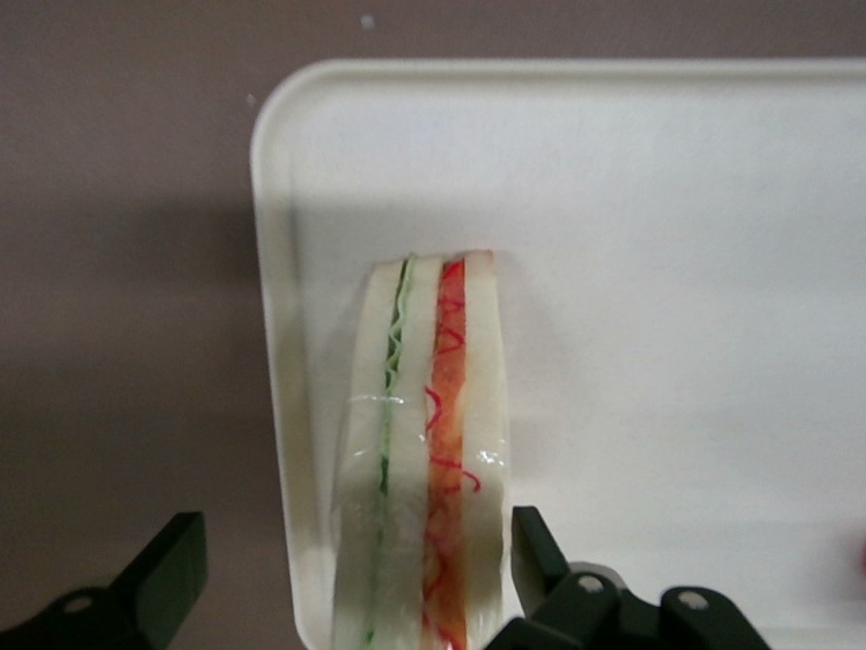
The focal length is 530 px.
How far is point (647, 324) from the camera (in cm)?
21.3
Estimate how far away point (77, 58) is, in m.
0.19
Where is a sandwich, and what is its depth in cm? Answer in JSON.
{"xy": [421, 461], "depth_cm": 14.8}
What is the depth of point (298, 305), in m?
0.21
